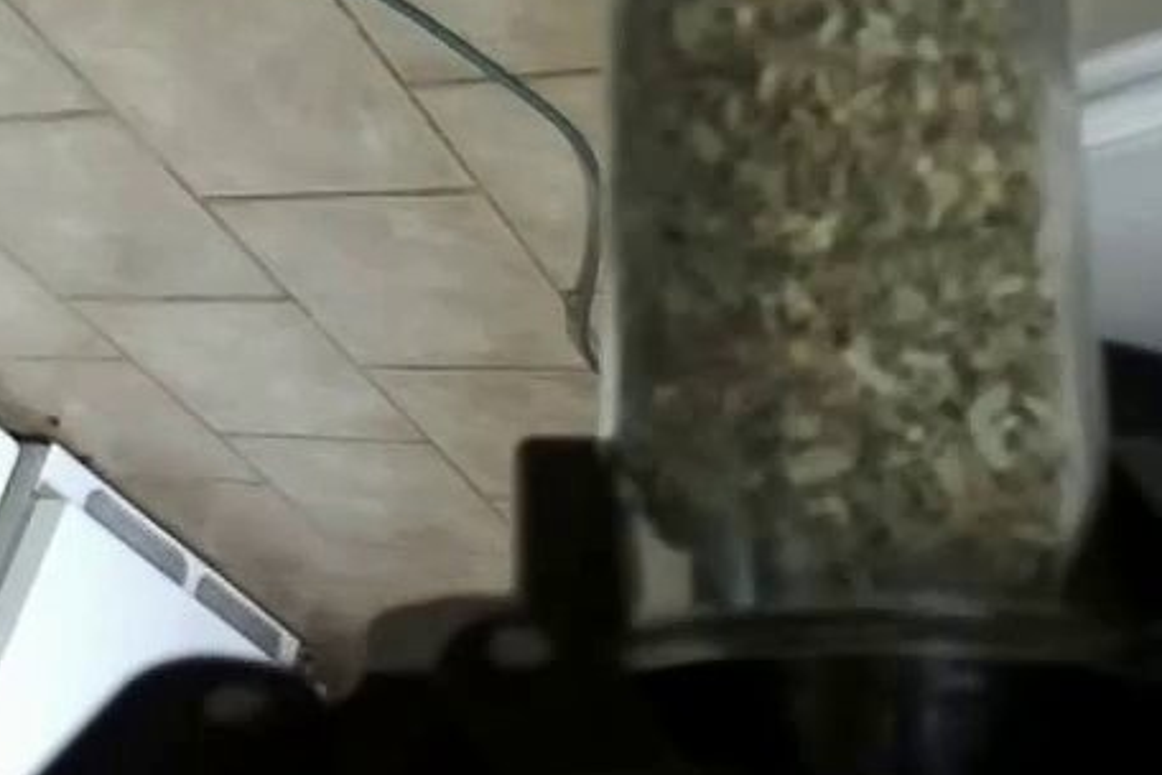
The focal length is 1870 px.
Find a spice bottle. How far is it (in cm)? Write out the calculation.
Location: (857, 358)
Endpoints: (611, 195), (1075, 189)
Span in pixels = sqrt((1075 - 611)^2 + (195 - 189)^2) = 464 px
Actual span: about 4.0 cm
Distance = focal length * actual span / span in pixels = 1870 * 4.0 / 464 = 16.1 cm
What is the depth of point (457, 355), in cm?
192.9
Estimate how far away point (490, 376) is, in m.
1.959
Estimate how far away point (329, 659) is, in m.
3.048
